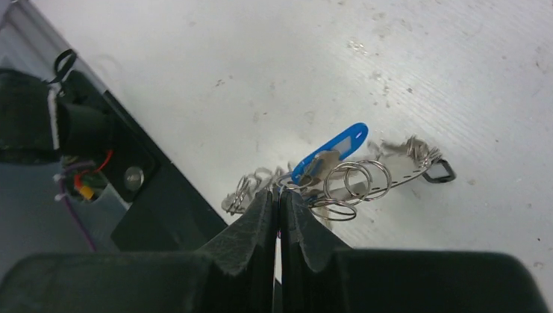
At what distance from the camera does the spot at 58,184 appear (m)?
The depth is 0.455 meters.

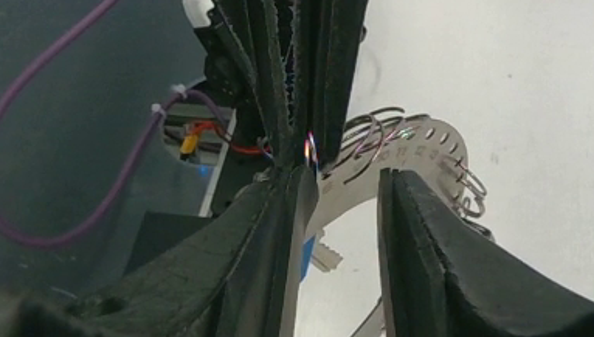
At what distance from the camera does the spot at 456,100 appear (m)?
The depth is 0.571 meters.

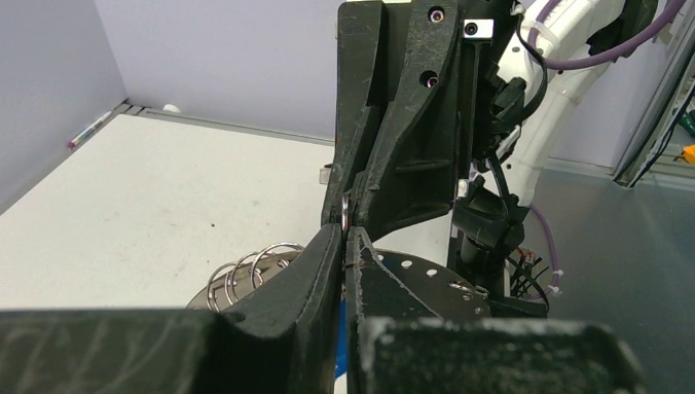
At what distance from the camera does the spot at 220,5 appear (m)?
The depth is 0.805 meters.

